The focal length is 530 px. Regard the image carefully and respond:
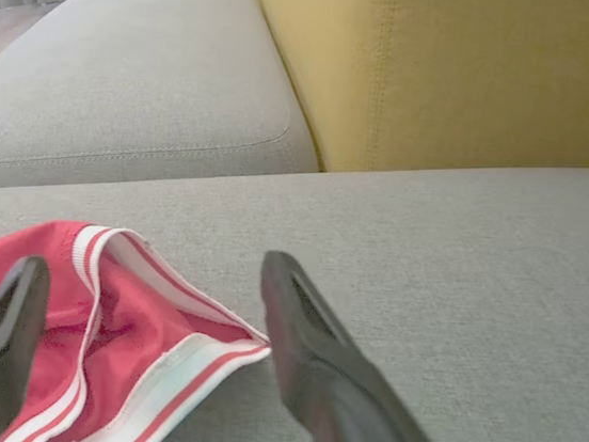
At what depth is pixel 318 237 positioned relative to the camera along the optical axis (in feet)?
1.202

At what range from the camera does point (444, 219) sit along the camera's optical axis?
0.401 meters

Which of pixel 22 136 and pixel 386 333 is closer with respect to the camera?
pixel 386 333

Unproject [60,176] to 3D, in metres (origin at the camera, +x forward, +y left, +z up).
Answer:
(0.577, 0.272, 0.053)

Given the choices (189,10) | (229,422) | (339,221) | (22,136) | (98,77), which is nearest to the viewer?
(229,422)

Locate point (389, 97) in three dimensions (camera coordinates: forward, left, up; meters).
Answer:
(0.561, -0.089, 0.121)

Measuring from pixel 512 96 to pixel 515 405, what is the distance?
1.193 ft

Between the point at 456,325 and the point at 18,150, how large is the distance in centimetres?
51.3

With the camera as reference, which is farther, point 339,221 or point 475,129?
point 475,129

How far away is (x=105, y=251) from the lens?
0.722ft

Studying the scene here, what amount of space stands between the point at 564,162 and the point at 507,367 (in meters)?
0.377

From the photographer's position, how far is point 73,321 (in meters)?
0.223

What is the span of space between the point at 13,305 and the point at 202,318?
165 mm

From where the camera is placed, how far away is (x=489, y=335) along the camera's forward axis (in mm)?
299

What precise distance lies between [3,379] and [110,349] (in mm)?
151

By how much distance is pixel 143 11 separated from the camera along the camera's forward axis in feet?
3.468

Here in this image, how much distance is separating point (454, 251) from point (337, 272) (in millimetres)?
77

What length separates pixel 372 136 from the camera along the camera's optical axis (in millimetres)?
589

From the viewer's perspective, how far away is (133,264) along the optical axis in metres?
0.229

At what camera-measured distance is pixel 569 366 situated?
287 mm

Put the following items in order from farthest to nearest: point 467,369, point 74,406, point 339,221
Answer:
point 339,221
point 467,369
point 74,406

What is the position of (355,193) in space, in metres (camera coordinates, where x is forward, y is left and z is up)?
(0.433, -0.044, 0.021)

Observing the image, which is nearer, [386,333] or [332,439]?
[332,439]
